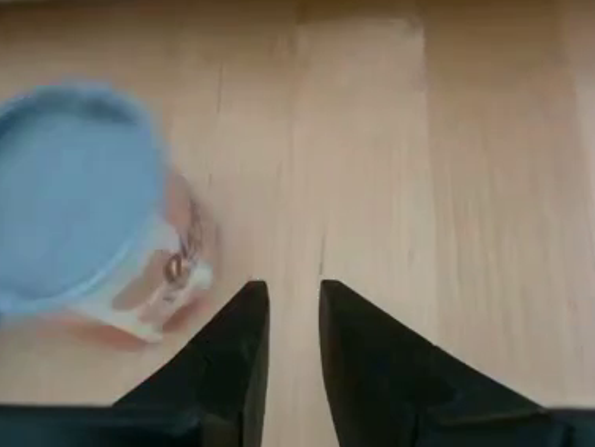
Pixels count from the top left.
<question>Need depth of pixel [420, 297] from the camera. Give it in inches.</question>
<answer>From the lens, pixel [420, 297] is about 6.4 in away.</answer>
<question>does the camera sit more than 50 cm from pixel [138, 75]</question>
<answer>Nope</answer>
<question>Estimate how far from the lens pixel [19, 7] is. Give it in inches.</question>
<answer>The depth of pixel [19, 7] is 8.7 in.</answer>
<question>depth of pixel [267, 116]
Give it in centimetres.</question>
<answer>Relative to the camera, pixel [267, 116] sits at a depth of 18.9 cm.</answer>
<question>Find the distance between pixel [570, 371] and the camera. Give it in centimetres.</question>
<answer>The z-distance from the camera to pixel [570, 371] is 15.3 cm.</answer>
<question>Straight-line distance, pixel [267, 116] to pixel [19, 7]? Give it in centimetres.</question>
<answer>Pixel [267, 116] and pixel [19, 7] sit about 13.6 cm from each other.</answer>
